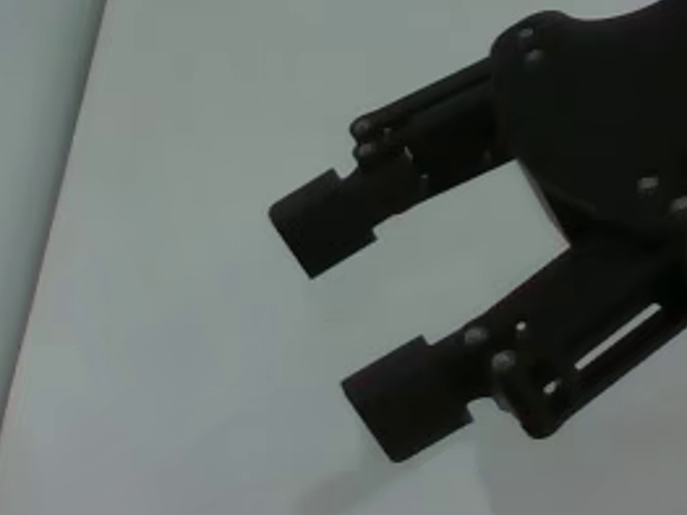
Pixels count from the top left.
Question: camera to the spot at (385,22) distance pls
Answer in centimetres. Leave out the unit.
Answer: 51.0

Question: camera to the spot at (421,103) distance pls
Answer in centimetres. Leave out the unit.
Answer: 31.1

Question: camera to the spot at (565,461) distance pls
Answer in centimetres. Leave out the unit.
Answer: 36.9

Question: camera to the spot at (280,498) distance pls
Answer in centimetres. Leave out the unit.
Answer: 39.7

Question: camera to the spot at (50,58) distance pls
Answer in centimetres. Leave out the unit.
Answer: 60.3

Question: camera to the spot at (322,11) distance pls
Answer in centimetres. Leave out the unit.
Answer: 53.1

